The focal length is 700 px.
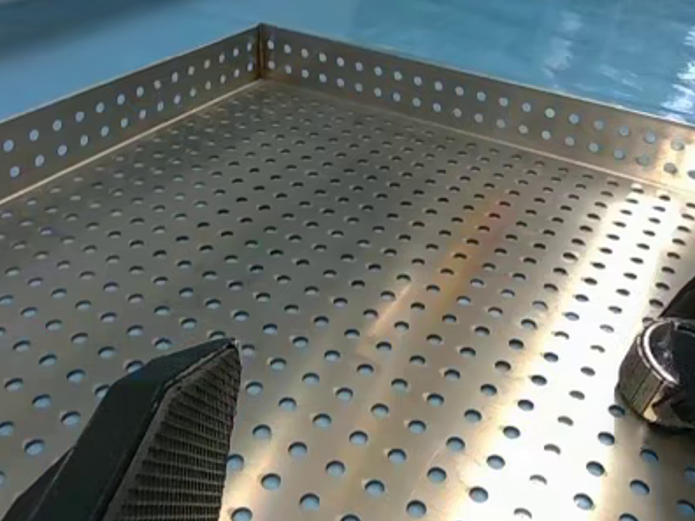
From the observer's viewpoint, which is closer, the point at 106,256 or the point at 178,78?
the point at 106,256

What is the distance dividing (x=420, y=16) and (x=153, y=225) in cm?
39.7

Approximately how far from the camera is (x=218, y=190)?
37.2 cm

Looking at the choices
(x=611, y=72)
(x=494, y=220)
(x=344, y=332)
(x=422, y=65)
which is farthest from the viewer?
(x=611, y=72)

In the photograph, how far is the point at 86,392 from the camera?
0.25 metres

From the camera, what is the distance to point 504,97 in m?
0.42

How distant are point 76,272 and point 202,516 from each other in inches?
9.55

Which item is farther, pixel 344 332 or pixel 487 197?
pixel 487 197

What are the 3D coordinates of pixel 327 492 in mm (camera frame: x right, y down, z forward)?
(-6, 73, 219)

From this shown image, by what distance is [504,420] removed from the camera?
24.5cm

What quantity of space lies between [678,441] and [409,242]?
0.487 ft

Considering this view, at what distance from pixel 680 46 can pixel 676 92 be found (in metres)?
0.13

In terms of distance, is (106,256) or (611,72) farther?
(611,72)

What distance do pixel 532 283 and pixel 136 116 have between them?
0.25 metres

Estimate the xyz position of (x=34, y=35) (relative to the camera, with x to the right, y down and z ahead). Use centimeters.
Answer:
(-25.5, -18.4, 57.7)

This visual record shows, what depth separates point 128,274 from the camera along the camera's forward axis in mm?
309

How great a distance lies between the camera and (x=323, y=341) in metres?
0.28

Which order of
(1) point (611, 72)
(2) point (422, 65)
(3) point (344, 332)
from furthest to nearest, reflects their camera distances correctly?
(1) point (611, 72) > (2) point (422, 65) > (3) point (344, 332)

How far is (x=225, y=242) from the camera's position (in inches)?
13.01

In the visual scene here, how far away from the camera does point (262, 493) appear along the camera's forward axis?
0.22 metres

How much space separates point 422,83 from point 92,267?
0.24 m

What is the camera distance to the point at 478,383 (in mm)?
259

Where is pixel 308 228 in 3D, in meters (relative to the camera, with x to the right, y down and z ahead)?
(-0.019, -0.015, 0.342)
